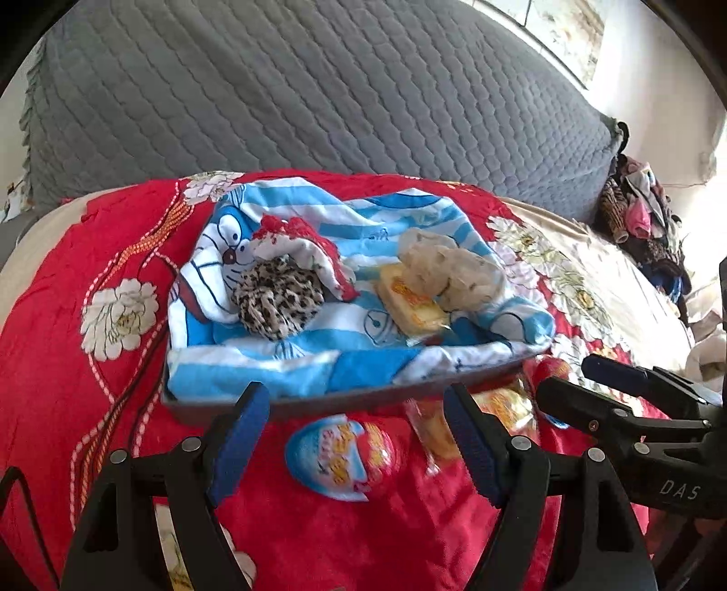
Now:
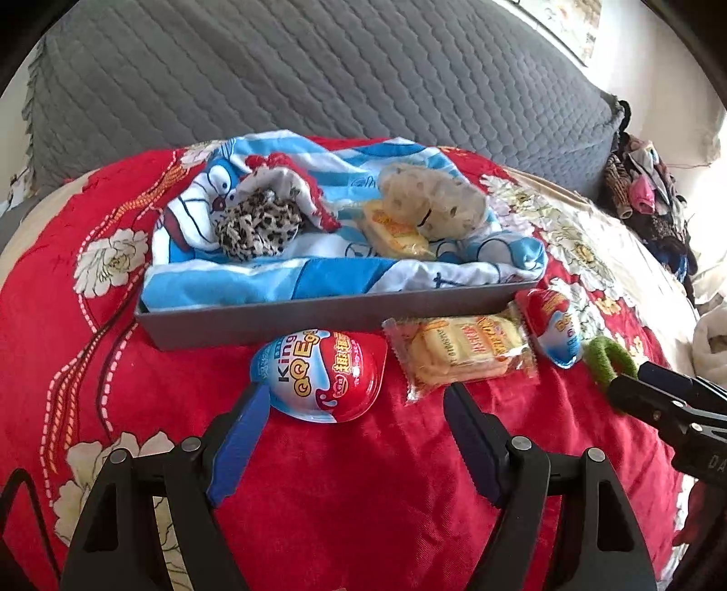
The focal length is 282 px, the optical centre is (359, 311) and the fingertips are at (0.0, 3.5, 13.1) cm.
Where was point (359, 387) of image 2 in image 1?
[391, 474]
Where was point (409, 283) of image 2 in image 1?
[432, 370]
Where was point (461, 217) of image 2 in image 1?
[479, 292]
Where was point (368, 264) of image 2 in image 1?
[395, 356]
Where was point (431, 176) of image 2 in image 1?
[453, 251]
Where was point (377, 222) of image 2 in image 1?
[396, 293]
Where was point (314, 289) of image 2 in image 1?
[345, 383]
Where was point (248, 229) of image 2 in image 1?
[271, 309]
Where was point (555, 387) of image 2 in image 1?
[554, 446]
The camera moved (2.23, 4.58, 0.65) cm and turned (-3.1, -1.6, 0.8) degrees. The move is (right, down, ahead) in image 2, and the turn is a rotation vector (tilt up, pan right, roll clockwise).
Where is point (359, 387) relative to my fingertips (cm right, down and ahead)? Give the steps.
Match in image 1: (391, 474)
Lens distortion: too large to triangulate
Depth: about 13.6 cm
Right of the camera = (x - centre x) * depth / focal length = (359 - 359) * 13.6 / 282 = 0.0 cm
Down from the camera = (y - centre y) * depth / focal length = (387 - 311) * 13.6 / 282 = 3.7 cm
From the fingertips = (right, down, depth) - fingertips = (0.0, 3.7, 13.6) - (0.0, 3.5, 13.1) = (0.0, 0.2, 0.5) cm
Between the fingers? yes
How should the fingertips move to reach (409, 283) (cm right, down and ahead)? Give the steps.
Match in image 1: (432, 370)
Lens distortion: small
Without the rotation = (432, 370) rotated by (3.1, 1.6, -0.8) degrees = (440, 354)
Shift in y = 354 - 283 = 71 px
Pixels from centre = 354 - 311 = 43 px
Depth = (focal length * move down - pixels from centre * move ahead) / shift = (282 * 4.58 - 43 * 0.65) / 71 = (1291.56 - 27.95) / 71 = 1263.61 / 71 = 17.8 cm
Right of the camera = (x - centre x) * depth / focal length = (409 - 359) * 17.8 / 282 = 3.2 cm
Down from the camera = (y - centre y) * depth / focal length = (283 - 311) * 17.8 / 282 = -1.8 cm
From the fingertips = (right, down, depth) - fingertips = (3.2, -1.8, 17.8) - (0.0, 3.5, 13.1) = (3.2, -5.3, 4.7) cm
Between the fingers? no
